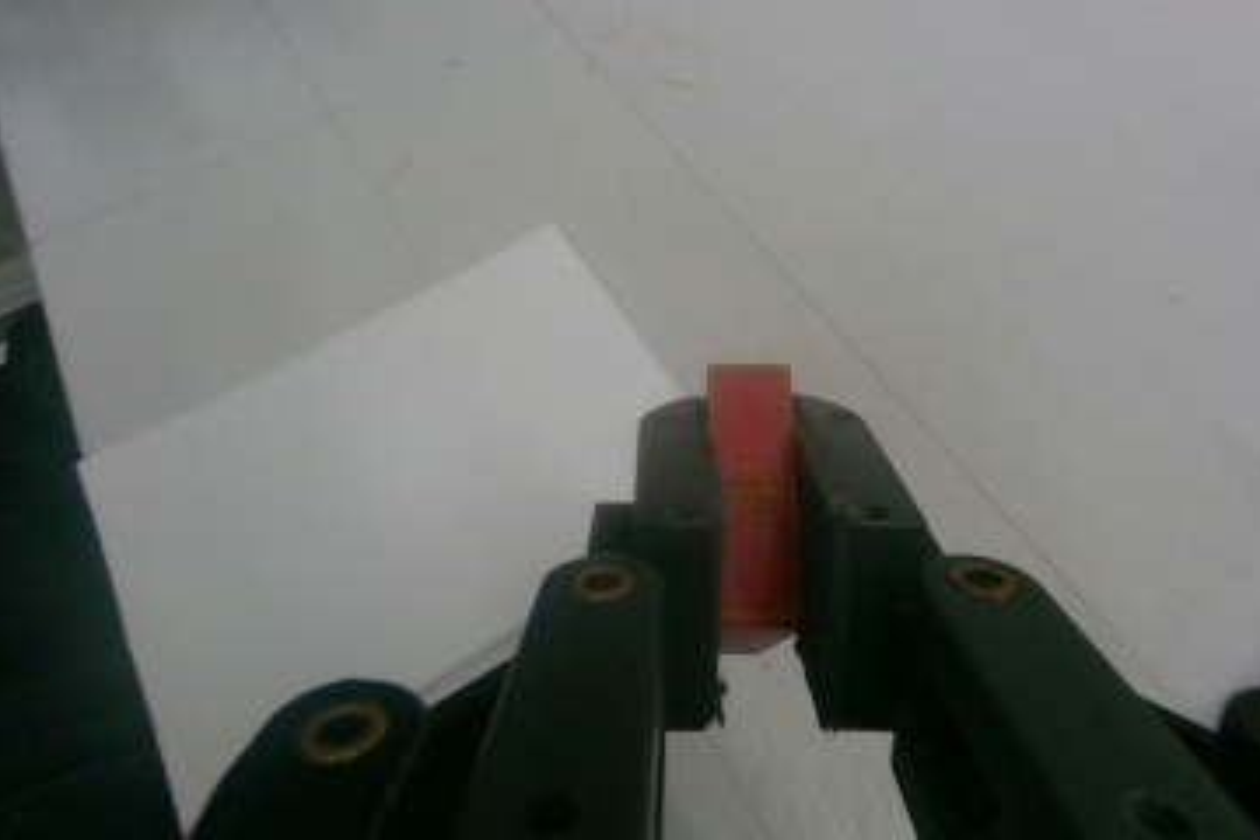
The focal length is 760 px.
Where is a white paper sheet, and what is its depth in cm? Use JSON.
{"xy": [341, 516], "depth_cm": 19.8}
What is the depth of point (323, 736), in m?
0.057
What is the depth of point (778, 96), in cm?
26.7
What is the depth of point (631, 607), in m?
0.068
